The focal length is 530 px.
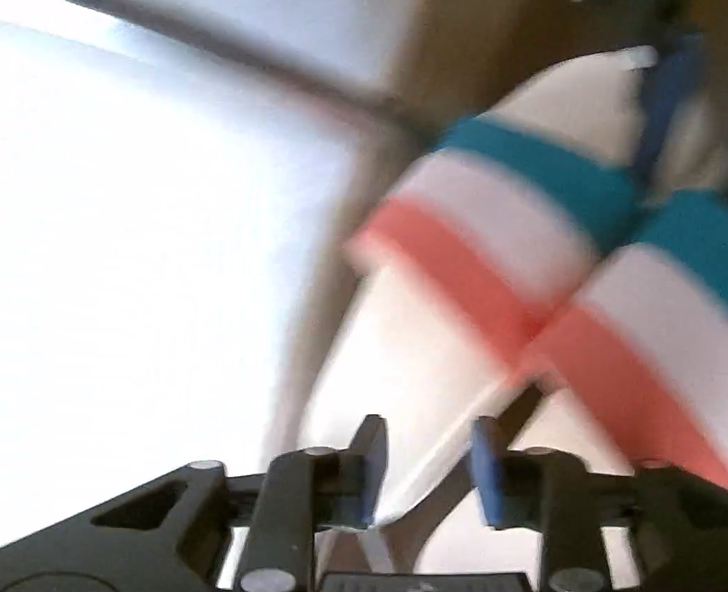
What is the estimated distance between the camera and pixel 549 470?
3.51 inches

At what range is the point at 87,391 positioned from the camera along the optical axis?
22.4cm

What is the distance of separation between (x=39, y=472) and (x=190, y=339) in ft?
0.353

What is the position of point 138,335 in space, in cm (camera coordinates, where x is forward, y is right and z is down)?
(23.2, -10.6, 1.7)

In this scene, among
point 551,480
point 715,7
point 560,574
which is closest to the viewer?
point 560,574

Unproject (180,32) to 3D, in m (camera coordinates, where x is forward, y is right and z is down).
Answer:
(0.190, -0.079, -0.108)

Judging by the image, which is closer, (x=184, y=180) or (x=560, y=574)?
(x=560, y=574)

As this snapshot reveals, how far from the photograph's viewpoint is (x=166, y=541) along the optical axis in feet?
0.227

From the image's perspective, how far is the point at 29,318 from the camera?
19.6 centimetres

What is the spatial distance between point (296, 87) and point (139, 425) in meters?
0.182

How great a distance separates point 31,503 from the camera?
22.0 centimetres

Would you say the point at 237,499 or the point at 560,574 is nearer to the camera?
the point at 560,574

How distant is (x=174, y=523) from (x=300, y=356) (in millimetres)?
214

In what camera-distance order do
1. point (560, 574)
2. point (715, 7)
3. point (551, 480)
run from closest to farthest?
point (560, 574) < point (551, 480) < point (715, 7)

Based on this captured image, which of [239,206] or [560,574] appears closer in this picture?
[560,574]

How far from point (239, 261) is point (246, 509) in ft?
0.569

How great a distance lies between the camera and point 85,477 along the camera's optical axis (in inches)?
9.27

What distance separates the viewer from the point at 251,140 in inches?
9.22

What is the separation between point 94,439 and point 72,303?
0.073 metres

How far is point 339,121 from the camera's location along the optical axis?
0.833ft

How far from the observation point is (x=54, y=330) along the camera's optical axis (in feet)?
0.672

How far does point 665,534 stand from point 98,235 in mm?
221

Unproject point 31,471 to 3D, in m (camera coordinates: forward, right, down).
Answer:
(0.216, -0.169, 0.084)
